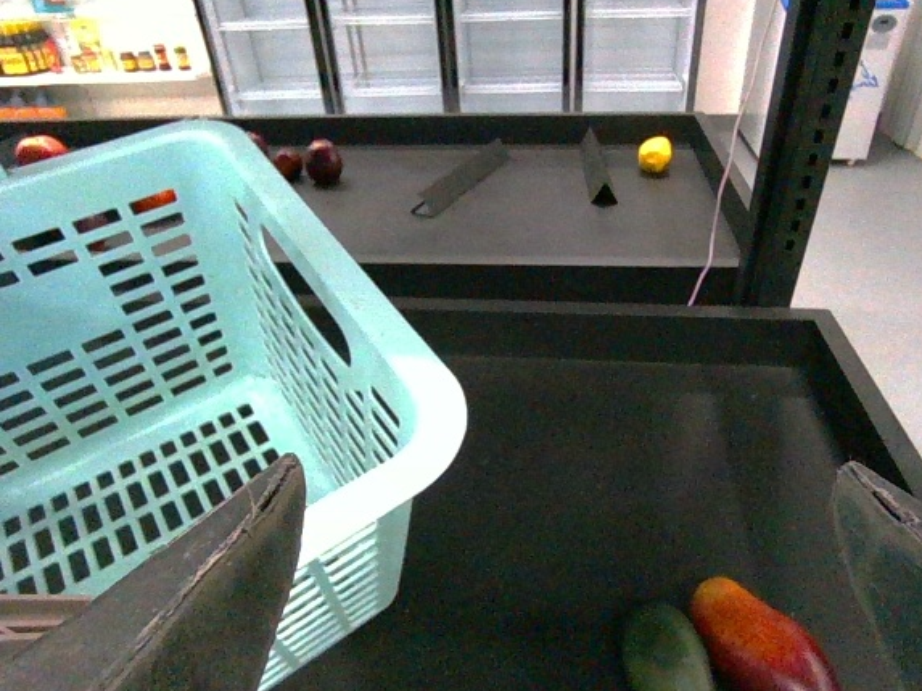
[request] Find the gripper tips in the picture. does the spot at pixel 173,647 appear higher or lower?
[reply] lower
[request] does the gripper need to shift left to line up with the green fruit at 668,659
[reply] no
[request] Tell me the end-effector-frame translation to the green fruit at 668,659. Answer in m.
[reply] 0.096m right, 0.337m down, 0.190m forward
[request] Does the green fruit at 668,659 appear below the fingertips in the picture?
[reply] yes
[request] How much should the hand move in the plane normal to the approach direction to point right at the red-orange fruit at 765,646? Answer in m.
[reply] 0.162m right, 0.331m down
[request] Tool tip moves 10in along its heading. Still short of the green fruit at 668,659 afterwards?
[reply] no
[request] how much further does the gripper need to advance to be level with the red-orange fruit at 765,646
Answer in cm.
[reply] approx. 19.6cm
